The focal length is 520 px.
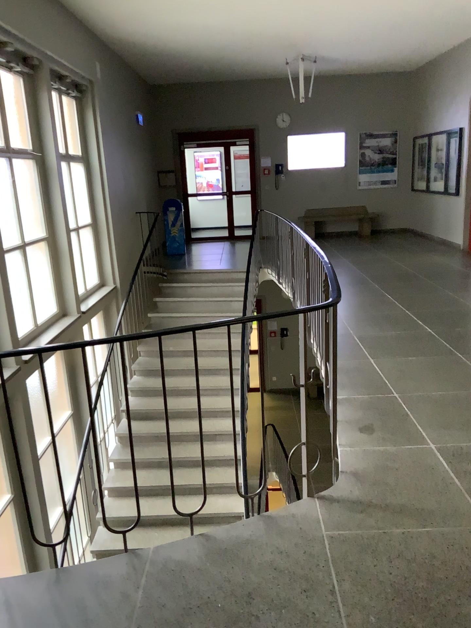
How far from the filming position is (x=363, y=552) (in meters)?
2.06

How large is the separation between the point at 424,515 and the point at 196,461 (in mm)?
1016

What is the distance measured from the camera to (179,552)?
209 cm

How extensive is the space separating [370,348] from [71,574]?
3.03 m

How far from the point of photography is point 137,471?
2109 mm

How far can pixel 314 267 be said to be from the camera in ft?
13.2

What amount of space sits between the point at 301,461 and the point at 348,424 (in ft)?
2.44

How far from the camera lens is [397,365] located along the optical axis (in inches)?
157

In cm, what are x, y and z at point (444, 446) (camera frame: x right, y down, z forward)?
(113, 75, 280)

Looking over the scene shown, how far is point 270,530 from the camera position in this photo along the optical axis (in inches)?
87.1

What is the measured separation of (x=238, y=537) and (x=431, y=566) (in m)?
0.76

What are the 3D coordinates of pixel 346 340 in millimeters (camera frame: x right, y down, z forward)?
(976, 297, 4559)

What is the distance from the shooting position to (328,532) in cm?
218

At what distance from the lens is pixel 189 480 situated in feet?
7.20

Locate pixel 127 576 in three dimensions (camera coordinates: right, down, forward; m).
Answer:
(-0.41, 1.03, 1.98)

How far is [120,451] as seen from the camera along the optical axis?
2080 millimetres
